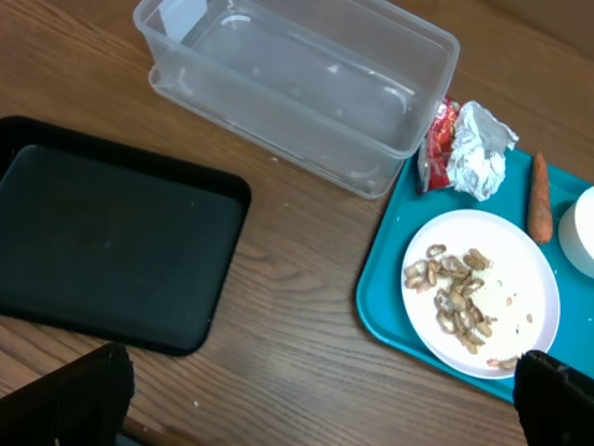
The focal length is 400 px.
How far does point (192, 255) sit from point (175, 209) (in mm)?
55

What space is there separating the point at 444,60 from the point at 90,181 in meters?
0.414

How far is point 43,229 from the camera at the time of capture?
42.1 centimetres

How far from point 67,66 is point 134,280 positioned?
27.8 centimetres

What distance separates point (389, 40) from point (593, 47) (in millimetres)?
378

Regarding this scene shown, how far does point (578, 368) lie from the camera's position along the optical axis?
42.5 centimetres

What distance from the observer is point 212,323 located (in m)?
0.405

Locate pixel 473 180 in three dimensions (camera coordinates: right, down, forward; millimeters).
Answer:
(209, -51, 462)

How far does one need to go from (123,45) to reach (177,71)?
129 mm

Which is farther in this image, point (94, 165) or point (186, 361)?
point (94, 165)

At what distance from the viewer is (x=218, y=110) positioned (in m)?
0.464

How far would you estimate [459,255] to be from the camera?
45.0 centimetres

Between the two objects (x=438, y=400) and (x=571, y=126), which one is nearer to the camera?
(x=438, y=400)

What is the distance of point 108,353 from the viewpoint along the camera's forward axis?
0.293 feet

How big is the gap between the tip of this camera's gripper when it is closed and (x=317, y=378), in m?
0.325

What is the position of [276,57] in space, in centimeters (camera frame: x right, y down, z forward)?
(-2.6, -21.7, 53.1)

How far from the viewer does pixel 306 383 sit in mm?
394

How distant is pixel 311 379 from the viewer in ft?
1.299

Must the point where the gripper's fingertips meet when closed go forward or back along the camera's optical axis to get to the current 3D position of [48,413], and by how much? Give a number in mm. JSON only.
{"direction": "back", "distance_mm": 24}

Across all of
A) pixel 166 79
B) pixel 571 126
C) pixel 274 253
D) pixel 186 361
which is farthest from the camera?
pixel 571 126

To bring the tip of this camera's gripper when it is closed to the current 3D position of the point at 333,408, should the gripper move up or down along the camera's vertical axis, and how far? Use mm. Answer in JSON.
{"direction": "down", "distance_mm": 146}

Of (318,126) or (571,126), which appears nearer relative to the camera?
(318,126)

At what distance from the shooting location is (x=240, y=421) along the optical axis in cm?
37.7

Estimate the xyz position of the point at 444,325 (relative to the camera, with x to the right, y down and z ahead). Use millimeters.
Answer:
(160, 110, 422)

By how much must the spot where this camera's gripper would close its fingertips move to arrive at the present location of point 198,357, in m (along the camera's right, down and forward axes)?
(-0.100, 0.095, 0.298)

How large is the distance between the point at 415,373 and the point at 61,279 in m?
0.366

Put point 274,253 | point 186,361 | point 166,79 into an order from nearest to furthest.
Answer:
1. point 186,361
2. point 274,253
3. point 166,79
